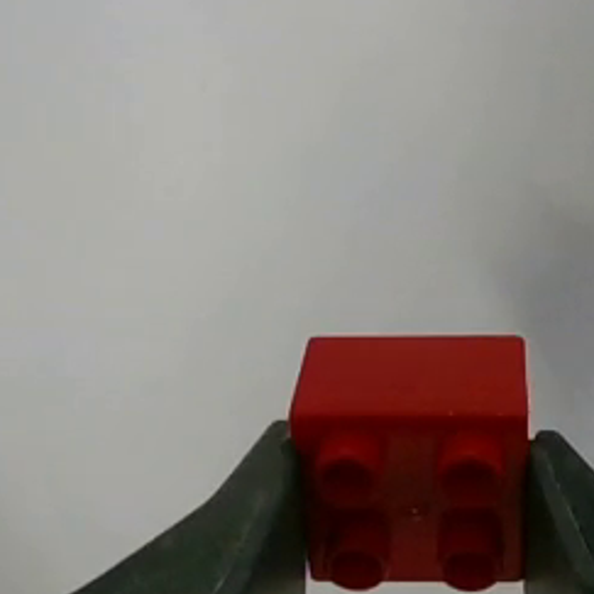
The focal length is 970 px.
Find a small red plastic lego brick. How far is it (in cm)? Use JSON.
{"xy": [409, 426], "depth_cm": 12.6}
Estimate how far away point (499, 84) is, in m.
0.228
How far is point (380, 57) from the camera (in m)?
0.243
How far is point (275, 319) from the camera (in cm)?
27.9
